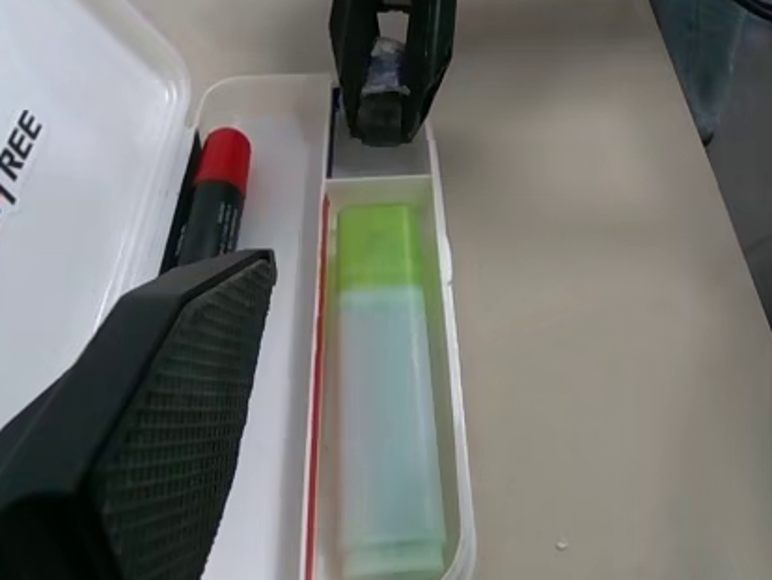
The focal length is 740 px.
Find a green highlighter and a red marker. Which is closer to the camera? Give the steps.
Green highlighter: pixel (390, 480), depth: about 18.0 cm
Red marker: pixel (220, 183), depth: about 24.0 cm
Comparison: 18.0 < 24.0
Closer: green highlighter
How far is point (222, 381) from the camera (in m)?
0.083
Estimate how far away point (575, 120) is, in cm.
29.8
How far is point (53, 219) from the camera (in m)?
0.194
